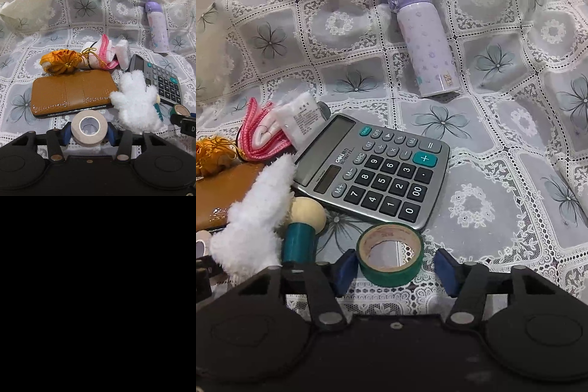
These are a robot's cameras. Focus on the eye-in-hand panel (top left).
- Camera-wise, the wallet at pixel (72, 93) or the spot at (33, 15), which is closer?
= wallet at pixel (72, 93)
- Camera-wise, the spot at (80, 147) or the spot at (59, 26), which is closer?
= spot at (80, 147)
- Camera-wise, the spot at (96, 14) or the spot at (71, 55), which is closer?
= spot at (71, 55)
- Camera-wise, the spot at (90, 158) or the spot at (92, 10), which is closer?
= spot at (90, 158)
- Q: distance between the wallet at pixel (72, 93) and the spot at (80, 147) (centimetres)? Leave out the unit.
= 8.4
